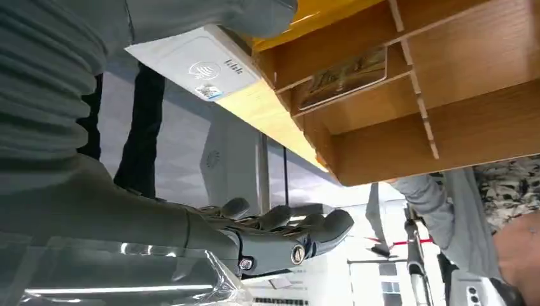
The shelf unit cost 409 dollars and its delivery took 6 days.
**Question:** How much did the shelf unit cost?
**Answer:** The shelf unit cost 409 dollars.

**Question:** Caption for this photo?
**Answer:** Robot hand beside a wooden shelf unit

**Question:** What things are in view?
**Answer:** A wooden shelf unit, a white box with a printed label, a flat picture-like item, a dark robotic hand, clear plastic and a person's dark-clad legs are in view.

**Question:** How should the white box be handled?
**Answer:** Grip it gently by its sides so that it doesn't get crushed or knocked off its surface.

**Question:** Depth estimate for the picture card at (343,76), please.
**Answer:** approx. 18.3 cm

